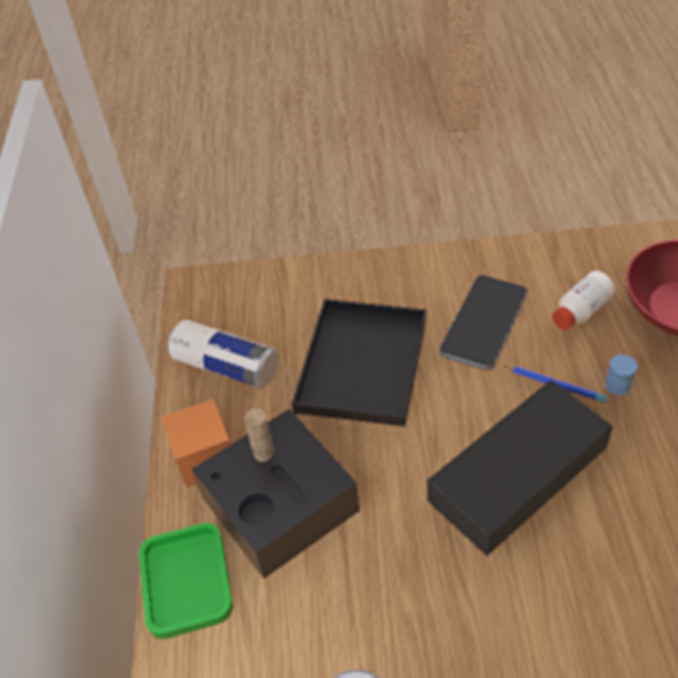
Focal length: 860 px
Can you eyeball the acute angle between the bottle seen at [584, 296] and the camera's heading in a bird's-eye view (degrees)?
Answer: 52
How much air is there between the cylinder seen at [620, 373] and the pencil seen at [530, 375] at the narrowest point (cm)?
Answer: 1.3
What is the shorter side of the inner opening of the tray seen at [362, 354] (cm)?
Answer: 13.4
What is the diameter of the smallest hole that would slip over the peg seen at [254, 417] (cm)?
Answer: 2.2
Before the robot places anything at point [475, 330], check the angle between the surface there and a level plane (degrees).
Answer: 0
